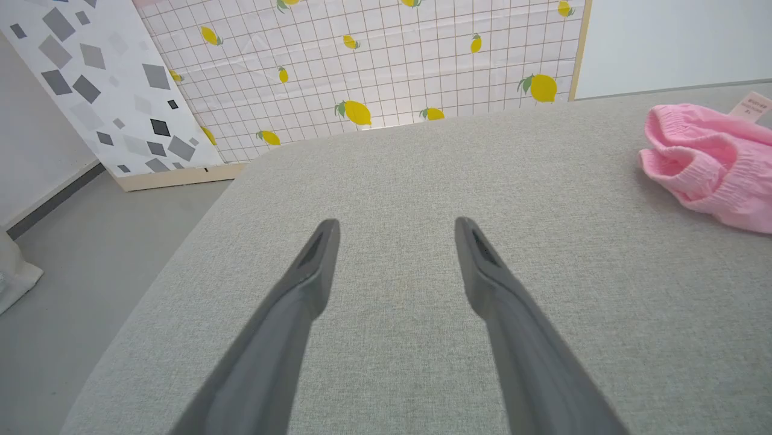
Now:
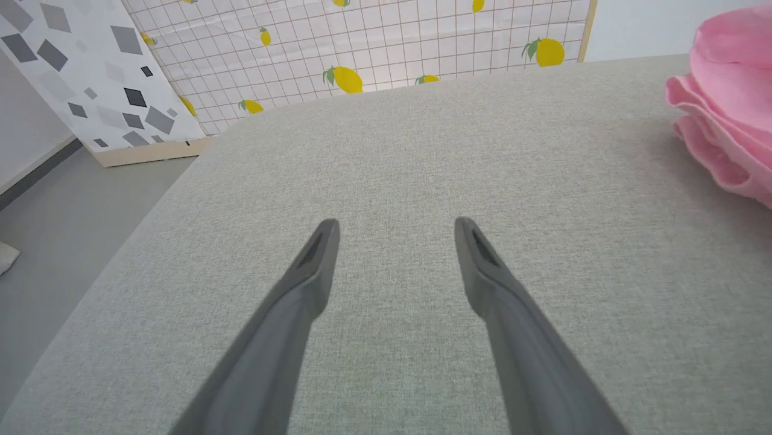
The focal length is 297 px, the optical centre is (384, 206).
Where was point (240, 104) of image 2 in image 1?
[257, 134]
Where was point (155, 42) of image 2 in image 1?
[182, 79]
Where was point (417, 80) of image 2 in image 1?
[421, 112]
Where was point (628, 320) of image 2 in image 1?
[587, 316]
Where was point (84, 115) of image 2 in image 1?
[111, 143]
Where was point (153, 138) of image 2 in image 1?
[174, 164]
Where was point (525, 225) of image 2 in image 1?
[509, 244]
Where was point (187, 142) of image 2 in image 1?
[205, 169]
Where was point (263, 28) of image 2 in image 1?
[281, 67]
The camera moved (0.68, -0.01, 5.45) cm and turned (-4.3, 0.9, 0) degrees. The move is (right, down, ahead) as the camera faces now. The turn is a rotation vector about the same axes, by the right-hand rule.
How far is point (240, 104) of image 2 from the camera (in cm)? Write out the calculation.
Match in image 1: (257, 134)
Lens distortion: small
Without the rotation = (257, 134) rotated by (4.3, -0.9, 0) degrees = (249, 109)
Shift in x = 249 − 240 = 9 px, too small to triangulate
Estimated depth ≈ 97.9 cm
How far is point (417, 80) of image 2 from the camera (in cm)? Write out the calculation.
Match in image 1: (421, 112)
Lens distortion: small
Without the rotation = (421, 112) rotated by (4.3, -0.9, 0) degrees = (417, 87)
Shift in y = 87 − 80 = 7 px, too small to triangulate
Estimated depth ≈ 87.9 cm
